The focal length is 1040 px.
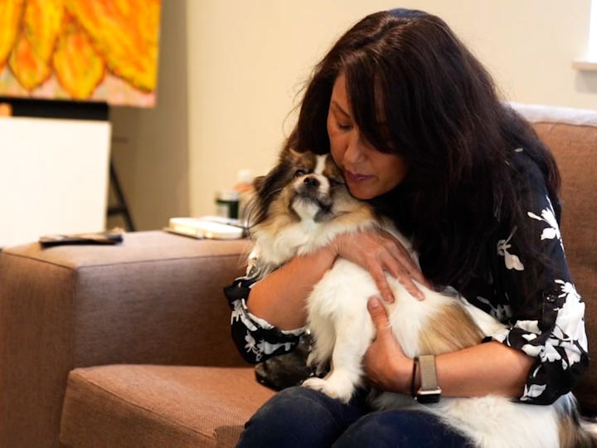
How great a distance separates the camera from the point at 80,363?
2.14m

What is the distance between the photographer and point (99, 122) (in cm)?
327

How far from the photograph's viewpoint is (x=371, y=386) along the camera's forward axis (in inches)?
66.5

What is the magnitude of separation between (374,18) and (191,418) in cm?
75

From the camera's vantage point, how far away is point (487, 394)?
1.59 m

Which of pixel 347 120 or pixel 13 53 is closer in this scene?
pixel 347 120

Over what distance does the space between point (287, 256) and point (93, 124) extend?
1.58 metres

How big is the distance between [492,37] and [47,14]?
1436 mm

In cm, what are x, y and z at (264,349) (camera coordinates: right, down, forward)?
(-6, 22, 184)

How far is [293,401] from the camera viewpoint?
157 centimetres

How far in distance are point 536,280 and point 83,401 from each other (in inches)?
37.3

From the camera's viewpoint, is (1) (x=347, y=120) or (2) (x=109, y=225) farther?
(2) (x=109, y=225)

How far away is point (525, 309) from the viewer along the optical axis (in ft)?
5.30

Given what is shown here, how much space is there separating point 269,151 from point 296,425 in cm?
187

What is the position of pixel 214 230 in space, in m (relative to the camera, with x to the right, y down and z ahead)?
(-0.20, 0.01, 2.48)

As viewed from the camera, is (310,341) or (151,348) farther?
(151,348)

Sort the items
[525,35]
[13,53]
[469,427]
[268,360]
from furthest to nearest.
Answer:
[13,53], [525,35], [268,360], [469,427]

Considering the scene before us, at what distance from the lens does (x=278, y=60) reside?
10.8 feet

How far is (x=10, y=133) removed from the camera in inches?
127

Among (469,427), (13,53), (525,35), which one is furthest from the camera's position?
(13,53)

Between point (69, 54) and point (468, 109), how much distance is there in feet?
6.43

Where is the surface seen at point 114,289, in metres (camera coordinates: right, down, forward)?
(-0.38, 0.13, 2.16)

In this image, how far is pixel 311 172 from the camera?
172 cm
